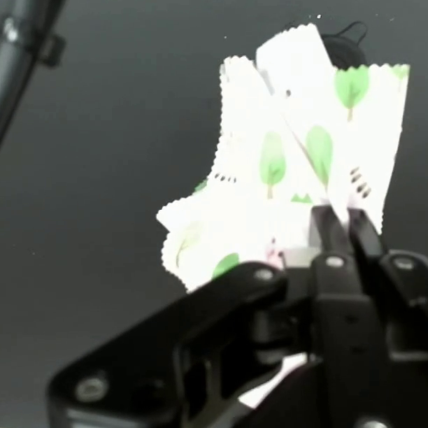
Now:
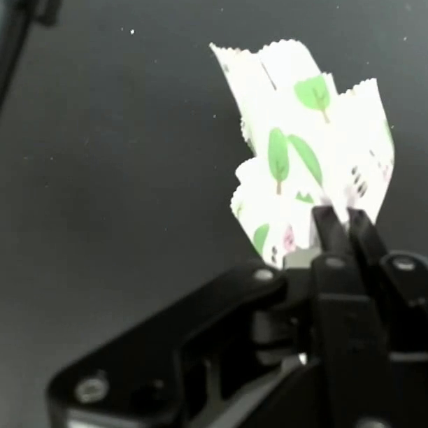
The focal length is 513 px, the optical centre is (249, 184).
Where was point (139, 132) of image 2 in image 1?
hidden
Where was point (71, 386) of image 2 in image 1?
on the gripper
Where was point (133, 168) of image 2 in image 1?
hidden
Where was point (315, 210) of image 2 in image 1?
moved
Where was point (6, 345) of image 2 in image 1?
hidden
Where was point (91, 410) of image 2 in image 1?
on the gripper
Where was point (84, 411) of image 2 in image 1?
on the gripper
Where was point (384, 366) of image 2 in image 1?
on the gripper
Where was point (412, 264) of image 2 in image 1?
on the gripper
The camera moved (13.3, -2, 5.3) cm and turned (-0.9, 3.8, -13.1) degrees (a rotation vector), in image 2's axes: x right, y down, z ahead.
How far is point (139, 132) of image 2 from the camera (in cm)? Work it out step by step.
In image 1: hidden, so can't triangulate
Depth by eye ≈ 35.4 cm
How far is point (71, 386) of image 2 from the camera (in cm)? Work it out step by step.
In image 1: it moves with the camera, so can't triangulate
Depth by eye ≈ 8.4 cm
